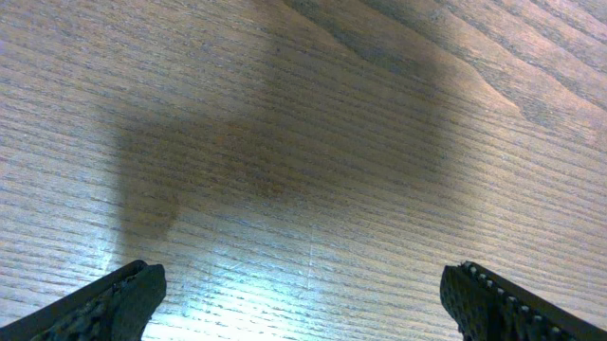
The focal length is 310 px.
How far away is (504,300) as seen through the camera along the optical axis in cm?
7.0

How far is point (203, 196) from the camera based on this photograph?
0.117 m

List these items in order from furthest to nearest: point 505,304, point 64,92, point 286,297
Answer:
1. point 286,297
2. point 64,92
3. point 505,304

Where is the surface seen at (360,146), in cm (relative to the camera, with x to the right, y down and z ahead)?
(2.3, -1.0, 12.7)

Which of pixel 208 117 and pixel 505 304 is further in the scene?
pixel 208 117

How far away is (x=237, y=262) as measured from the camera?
12.2 cm

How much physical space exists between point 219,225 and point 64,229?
5.4cm

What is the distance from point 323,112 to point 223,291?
82 mm

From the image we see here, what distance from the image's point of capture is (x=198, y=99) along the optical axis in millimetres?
113

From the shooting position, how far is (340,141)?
0.412ft

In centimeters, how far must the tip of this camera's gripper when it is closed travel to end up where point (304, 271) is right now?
3.4

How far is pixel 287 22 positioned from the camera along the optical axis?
0.384 feet

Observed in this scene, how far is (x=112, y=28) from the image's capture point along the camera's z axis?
0.346ft

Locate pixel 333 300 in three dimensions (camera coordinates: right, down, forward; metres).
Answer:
(0.012, 0.056, 0.132)

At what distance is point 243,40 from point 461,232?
125 millimetres

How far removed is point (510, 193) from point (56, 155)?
18.8 centimetres

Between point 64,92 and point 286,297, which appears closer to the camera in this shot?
point 64,92

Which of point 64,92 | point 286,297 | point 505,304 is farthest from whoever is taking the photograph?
point 286,297

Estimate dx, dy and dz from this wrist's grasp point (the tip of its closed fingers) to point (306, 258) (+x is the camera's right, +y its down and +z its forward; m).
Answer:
(0.001, 0.002, 0.032)

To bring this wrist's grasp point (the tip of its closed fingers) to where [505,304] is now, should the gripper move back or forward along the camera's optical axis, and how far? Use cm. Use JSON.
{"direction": "back", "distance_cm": 2.7}

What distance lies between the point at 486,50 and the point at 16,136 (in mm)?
185

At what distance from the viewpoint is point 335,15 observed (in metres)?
0.120

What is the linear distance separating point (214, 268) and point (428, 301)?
0.097m

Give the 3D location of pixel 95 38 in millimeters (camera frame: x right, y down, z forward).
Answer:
(-72, -46, 105)

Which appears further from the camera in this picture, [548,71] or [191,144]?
[548,71]

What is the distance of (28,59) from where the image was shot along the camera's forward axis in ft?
0.333

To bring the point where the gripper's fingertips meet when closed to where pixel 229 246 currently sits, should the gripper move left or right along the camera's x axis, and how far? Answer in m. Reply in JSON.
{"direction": "left", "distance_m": 0.029}
